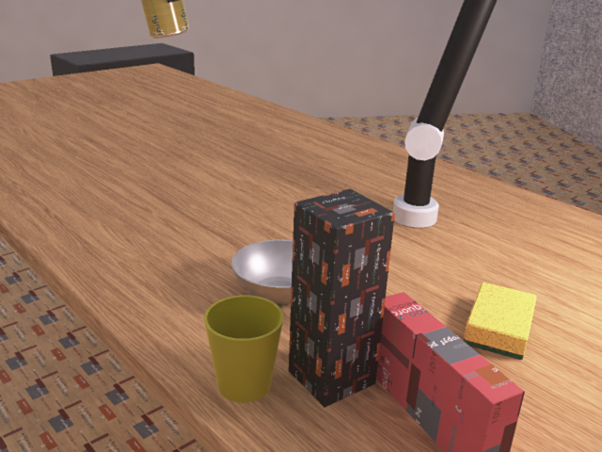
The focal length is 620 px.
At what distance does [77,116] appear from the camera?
4.990 feet

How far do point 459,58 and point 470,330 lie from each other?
408mm

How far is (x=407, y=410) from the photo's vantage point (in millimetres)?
634

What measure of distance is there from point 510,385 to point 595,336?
29.7 cm

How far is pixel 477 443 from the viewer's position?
54.1cm

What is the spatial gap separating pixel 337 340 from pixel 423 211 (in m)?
0.455

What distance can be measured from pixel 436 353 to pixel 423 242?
424 millimetres

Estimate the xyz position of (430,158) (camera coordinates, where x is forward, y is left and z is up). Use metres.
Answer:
(0.971, -0.202, 0.105)

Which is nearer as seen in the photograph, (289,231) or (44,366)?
(289,231)

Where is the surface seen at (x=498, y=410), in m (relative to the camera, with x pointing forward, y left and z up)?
(0.522, -0.166, -0.155)

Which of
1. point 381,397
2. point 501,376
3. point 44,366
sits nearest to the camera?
point 501,376

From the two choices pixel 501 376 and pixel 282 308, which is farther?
pixel 282 308

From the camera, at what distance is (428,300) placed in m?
0.827

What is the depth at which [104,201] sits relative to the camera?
1077 millimetres

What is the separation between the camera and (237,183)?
46.16 inches

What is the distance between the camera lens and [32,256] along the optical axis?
2.963ft

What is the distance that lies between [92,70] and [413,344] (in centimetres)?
180.4

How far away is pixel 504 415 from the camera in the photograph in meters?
0.530

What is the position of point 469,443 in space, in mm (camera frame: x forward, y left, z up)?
(551, -150, -193)

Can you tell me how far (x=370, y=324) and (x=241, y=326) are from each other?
141mm

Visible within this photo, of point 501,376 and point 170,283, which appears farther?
point 170,283

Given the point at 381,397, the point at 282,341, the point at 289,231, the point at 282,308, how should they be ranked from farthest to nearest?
1. the point at 289,231
2. the point at 282,308
3. the point at 282,341
4. the point at 381,397

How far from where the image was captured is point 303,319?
632 mm
